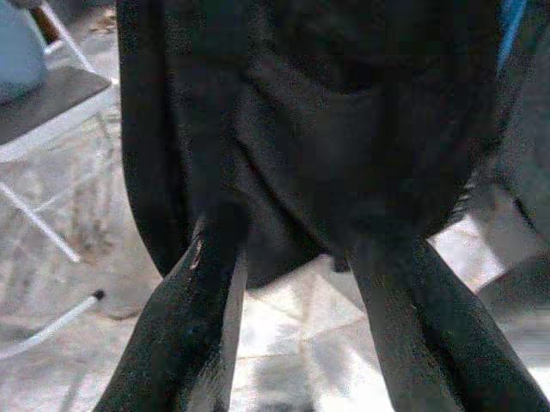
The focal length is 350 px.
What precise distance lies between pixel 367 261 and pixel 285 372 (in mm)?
772

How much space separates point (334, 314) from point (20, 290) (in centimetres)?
87.0

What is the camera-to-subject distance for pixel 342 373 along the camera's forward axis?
2.468 ft

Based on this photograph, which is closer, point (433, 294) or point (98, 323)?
point (433, 294)

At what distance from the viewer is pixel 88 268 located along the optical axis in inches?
39.04

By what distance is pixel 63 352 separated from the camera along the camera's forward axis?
842 millimetres

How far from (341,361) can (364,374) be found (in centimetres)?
5.4

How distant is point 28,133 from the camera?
2.661 ft

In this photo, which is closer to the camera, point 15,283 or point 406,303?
point 406,303

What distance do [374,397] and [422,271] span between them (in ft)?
2.530

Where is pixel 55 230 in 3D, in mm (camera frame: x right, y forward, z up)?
(-714, 1106, -82)

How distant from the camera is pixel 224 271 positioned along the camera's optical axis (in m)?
0.067

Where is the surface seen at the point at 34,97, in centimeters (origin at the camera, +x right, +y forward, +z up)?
(-66.0, 93.6, 29.1)

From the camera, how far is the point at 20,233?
1.118 meters

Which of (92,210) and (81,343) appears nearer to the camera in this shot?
(81,343)

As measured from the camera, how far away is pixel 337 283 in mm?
895

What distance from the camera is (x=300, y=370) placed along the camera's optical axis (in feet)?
2.515

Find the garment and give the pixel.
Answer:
(327, 129)
